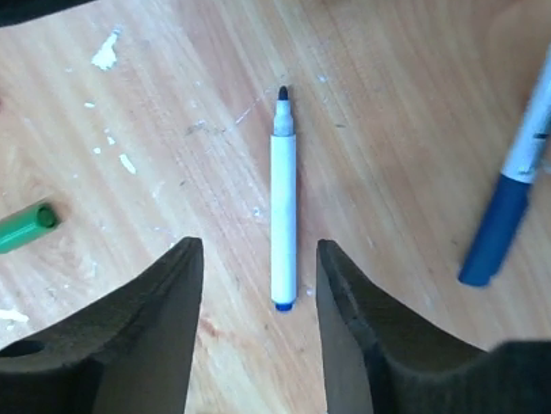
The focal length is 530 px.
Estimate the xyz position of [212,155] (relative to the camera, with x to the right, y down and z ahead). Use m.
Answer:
(-0.024, -0.020, 0.200)

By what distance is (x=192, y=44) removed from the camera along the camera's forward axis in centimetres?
18.6

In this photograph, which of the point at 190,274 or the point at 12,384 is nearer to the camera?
the point at 12,384

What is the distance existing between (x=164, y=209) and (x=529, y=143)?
136mm

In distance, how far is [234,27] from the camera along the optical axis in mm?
181

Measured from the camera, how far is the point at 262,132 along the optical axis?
0.193m

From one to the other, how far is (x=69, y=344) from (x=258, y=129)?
12.7 cm

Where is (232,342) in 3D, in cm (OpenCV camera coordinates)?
(-1.8, 5.8, 23.0)

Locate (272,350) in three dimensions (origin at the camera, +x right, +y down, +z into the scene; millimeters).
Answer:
(-1, 61, 228)

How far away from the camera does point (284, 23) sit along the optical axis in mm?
177

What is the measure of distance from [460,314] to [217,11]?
0.145 m

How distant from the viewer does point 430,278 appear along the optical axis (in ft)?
0.664

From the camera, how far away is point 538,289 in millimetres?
196

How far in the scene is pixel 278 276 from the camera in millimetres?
204

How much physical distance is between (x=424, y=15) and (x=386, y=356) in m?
0.132

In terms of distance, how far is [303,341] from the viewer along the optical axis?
22.3 cm

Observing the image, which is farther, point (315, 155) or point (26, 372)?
point (315, 155)

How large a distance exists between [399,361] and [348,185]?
5.14 inches

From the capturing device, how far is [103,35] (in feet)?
0.627

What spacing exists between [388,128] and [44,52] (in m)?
0.132

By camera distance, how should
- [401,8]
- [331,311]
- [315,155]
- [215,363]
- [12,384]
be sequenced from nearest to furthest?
1. [12,384]
2. [331,311]
3. [401,8]
4. [315,155]
5. [215,363]

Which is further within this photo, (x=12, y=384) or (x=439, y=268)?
(x=439, y=268)

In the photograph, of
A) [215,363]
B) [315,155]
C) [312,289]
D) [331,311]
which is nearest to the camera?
[331,311]
